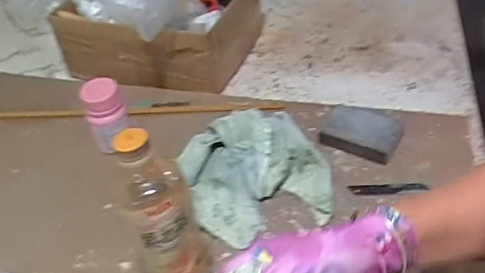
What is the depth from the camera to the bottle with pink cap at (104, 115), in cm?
64.5
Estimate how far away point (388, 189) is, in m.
0.56
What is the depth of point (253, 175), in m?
0.55
